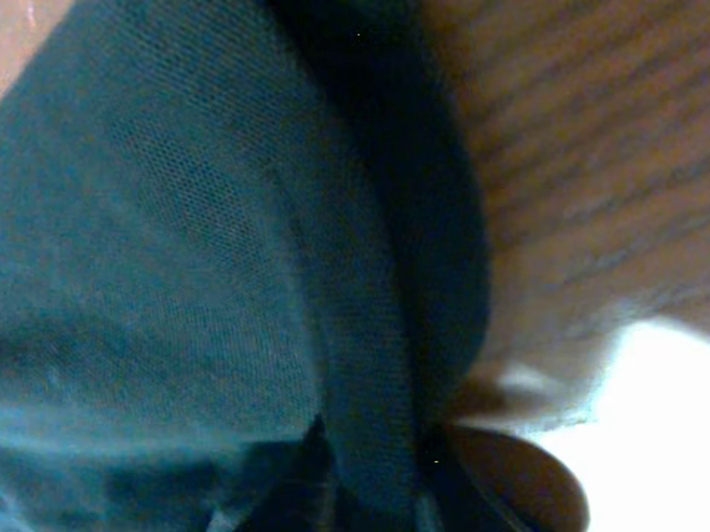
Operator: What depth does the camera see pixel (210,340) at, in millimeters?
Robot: 103 mm
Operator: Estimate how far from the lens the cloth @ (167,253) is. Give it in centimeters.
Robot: 9.8 cm
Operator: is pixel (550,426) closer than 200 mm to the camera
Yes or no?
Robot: Yes
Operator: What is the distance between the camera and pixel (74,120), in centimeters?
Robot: 9.5 cm
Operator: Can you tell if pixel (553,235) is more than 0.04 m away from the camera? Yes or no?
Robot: Yes
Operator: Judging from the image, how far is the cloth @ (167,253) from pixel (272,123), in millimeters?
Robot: 38 mm
